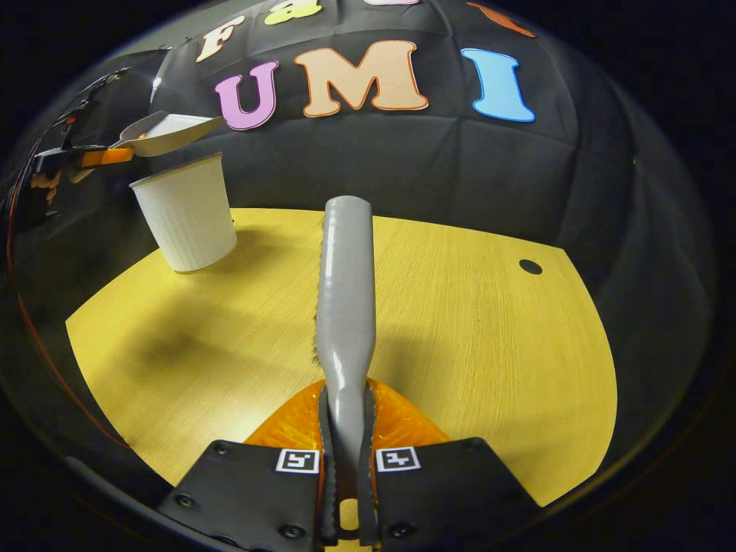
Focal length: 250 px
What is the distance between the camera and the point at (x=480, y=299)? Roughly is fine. Maybe 33cm.
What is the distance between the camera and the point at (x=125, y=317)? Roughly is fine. Maybe 28cm.
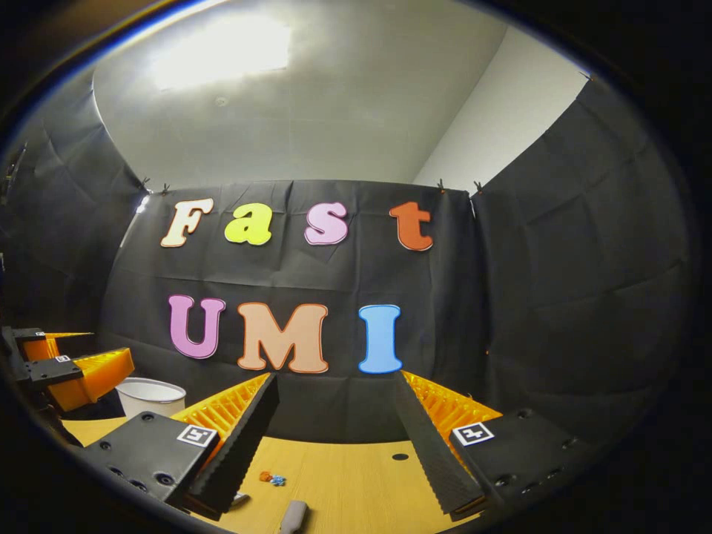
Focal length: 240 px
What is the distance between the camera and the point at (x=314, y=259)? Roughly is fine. Maybe 120cm.
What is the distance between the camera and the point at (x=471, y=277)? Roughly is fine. Maybe 124cm.
